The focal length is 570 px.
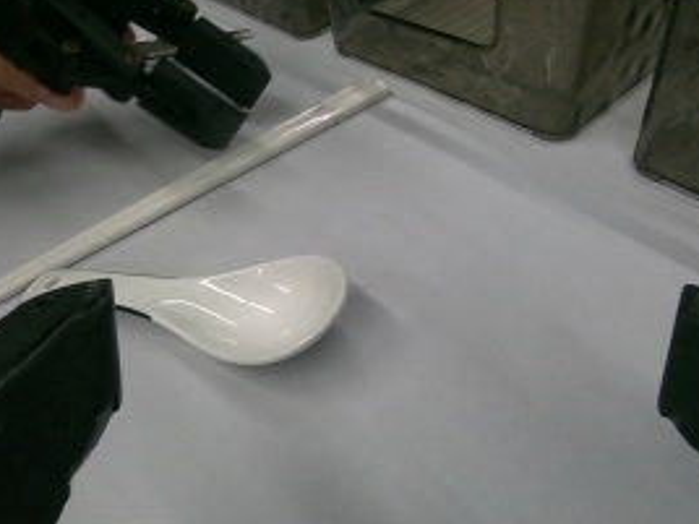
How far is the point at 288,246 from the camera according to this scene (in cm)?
21.8

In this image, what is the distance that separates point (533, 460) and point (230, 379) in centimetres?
9.3

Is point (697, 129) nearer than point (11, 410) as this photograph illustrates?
No

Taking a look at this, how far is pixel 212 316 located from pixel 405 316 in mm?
63

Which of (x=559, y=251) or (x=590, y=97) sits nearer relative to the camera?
(x=559, y=251)

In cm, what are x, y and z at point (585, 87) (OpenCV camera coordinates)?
(9.2, -6.8, 22.2)

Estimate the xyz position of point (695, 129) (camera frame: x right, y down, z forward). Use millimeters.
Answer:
(115, -44, 191)

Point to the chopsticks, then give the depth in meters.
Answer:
(170, 204), 0.246 meters

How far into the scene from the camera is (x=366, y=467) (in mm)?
155

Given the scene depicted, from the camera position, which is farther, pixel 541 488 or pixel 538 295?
pixel 538 295

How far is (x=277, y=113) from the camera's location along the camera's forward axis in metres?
0.284

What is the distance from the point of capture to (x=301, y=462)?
0.159m

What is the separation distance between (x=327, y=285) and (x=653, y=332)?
9.7 cm

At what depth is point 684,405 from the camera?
0.083 meters

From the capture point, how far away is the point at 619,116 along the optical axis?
0.239 m

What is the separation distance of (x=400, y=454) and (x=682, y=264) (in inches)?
4.29

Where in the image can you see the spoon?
[262,301]

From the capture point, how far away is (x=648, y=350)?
16.5 centimetres

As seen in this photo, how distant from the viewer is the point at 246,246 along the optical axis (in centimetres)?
22.2
